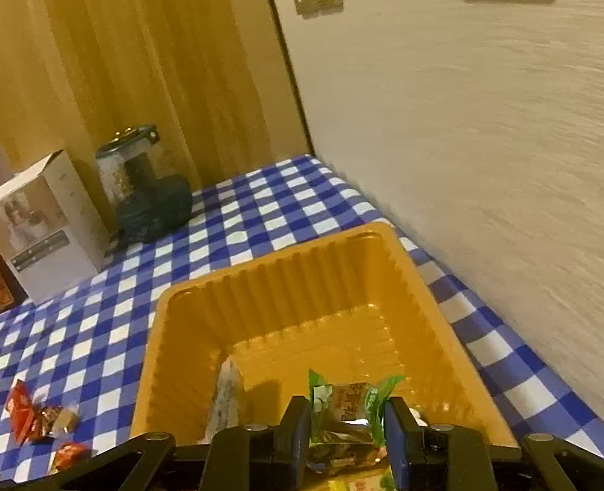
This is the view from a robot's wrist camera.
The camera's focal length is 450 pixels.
Looking at this photo, is the spot at (139, 154) or the spot at (306, 352) farther from where the picture was taken? the spot at (139, 154)
Distance of the spot at (38, 353) from the lens? No need to be exact. 0.51 meters
Is the spot at (225, 86) more in the foreground than the spot at (409, 136)? Answer yes or no. no
Compare the depth of the spot at (275, 450) and the spot at (204, 195). Which is farther? the spot at (204, 195)
Distance from the spot at (225, 86) to the spot at (306, 352)? No need to be exact. 0.51 meters
How far does the spot at (275, 450) sit from the spot at (204, 195)? No need to be exact. 0.71 meters
